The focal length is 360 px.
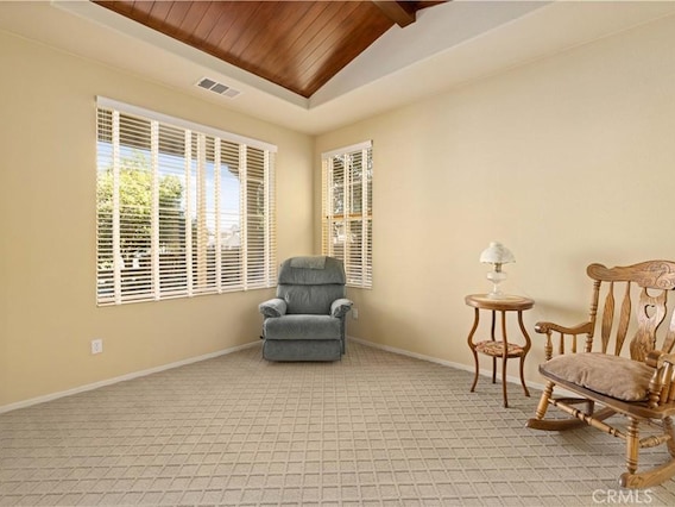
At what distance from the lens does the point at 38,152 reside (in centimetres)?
280

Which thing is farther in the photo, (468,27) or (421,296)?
(421,296)

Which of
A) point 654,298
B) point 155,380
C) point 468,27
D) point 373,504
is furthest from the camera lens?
point 155,380

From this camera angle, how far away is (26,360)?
277 centimetres

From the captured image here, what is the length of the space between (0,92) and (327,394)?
3.23 meters

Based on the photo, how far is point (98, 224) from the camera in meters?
3.11

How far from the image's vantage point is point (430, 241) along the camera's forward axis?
143 inches

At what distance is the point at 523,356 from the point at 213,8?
356cm

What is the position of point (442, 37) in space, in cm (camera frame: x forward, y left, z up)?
(273, -82, 168)

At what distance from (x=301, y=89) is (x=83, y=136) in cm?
203

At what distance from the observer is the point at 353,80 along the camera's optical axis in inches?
136

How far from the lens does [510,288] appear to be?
306 centimetres

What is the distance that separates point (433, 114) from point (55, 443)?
3932mm

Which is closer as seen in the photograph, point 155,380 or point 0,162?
point 0,162

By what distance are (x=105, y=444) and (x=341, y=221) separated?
3.21m

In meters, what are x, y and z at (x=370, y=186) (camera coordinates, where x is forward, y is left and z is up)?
(4.23, -0.40, 0.80)

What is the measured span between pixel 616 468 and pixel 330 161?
4.03 m

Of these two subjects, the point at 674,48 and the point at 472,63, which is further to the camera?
the point at 472,63

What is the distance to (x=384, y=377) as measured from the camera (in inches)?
127

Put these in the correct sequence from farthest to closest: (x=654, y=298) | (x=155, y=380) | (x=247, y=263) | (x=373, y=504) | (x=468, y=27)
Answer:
(x=247, y=263), (x=155, y=380), (x=468, y=27), (x=654, y=298), (x=373, y=504)

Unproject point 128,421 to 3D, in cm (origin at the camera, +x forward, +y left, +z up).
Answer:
(248, 140, -114)

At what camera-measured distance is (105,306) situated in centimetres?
315

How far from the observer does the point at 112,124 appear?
317 centimetres
